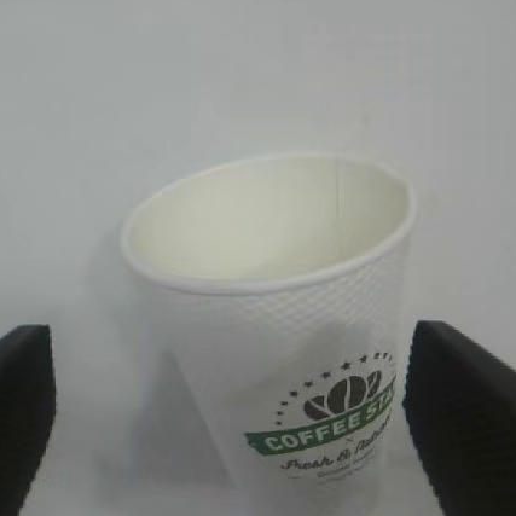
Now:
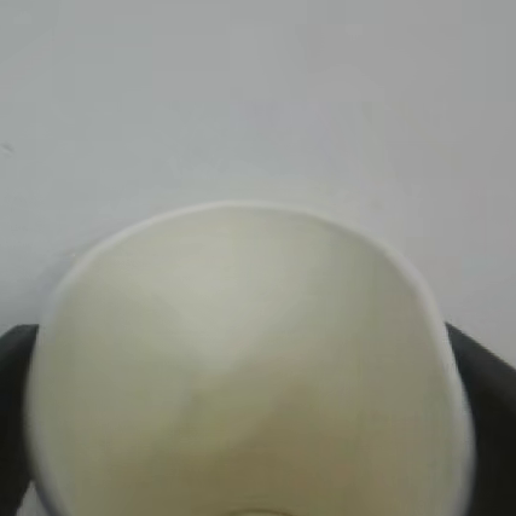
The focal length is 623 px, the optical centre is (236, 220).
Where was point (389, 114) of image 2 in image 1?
[345, 22]
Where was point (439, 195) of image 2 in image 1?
[394, 83]
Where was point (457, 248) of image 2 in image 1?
[415, 126]
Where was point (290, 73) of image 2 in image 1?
[261, 0]
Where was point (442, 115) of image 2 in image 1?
[387, 16]
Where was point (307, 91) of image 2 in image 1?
[277, 13]
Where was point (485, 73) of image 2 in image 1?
out of view
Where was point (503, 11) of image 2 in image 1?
out of view
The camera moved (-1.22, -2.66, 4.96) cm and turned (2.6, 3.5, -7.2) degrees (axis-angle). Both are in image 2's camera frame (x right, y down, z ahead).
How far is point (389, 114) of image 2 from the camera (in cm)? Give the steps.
Same point in image 1: (345, 22)
Lens distortion: small
With the camera's turn undone = (345, 22) rotated by (-2.6, -3.5, 7.2) degrees = (327, 67)
Disparity in x = 327 - 389 = -62 px
Pixels from centre = 327 - 236 = 91 px
Depth = (focal length * move right - pixels from centre * move ahead) / disparity = (623 * (-1.22) - 91 * 4.96) / (-62) = (-760.06 - 451.36) / (-62) = -1211.42 / (-62) = 19.5 cm
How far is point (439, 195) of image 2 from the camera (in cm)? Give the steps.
Same point in image 1: (394, 83)
Lens distortion: small
With the camera's turn undone = (394, 83) rotated by (-2.6, -3.5, 7.2) degrees = (367, 132)
Disparity in x = 367 - 439 = -72 px
Pixels from centre = 367 - 236 = 131 px
Depth = (focal length * move right - pixels from centre * move ahead) / disparity = (623 * (-1.22) - 131 * 4.96) / (-72) = (-760.06 - 649.76) / (-72) = -1409.82 / (-72) = 19.6 cm
